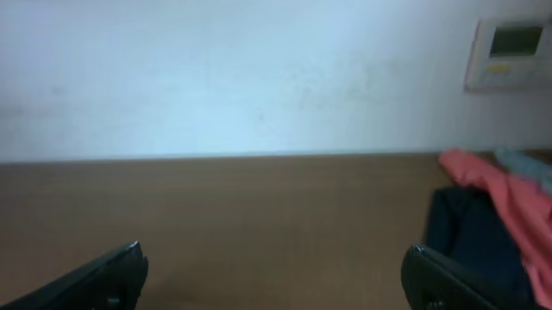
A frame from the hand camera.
For the fingers to line up with the coral-red seen at (505, 186), the hand should shift 32.4 cm right.
From where the picture was taken, the coral-red seen at (505, 186) is about 38.8 cm away.
